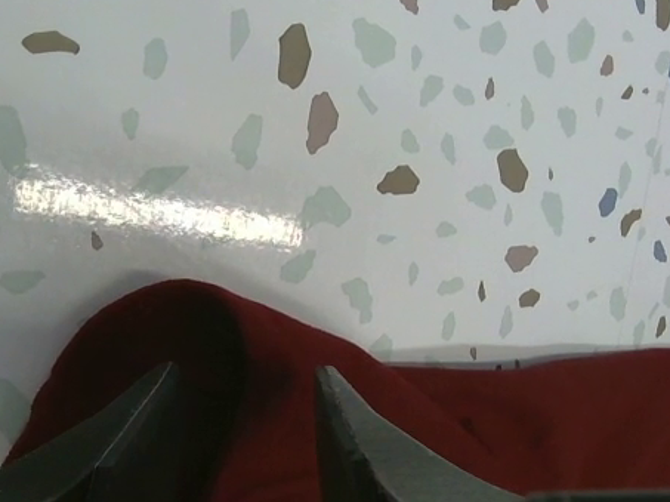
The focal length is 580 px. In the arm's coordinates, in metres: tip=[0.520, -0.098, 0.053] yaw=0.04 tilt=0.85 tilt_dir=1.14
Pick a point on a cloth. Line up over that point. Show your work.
Cloth: pixel (639, 418)
Where the gripper would land: (197, 348)
Error right in the picture ≈ 0.249 m
Error up in the picture ≈ -0.063 m
Picture right, in the arm's axes = (cos(yaw), sin(yaw)) = (cos(0.04), sin(0.04)) = (0.999, 0.040)
Picture up, in the arm's axes = (-sin(yaw), cos(yaw)) = (-0.040, 0.999)
Move = error right · picture right + error up · picture up = 0.249 · (0.999, 0.040) + (-0.063) · (-0.040, 0.999) = (0.251, -0.053) m
New position = tip + move = (0.520, -0.098) + (0.251, -0.053) = (0.771, -0.151) m
Length of the move = √(0.251² + (-0.053)²) = 0.257 m
Lined up already (within 0.02 m)? 0.257 ≥ 0.02, so no
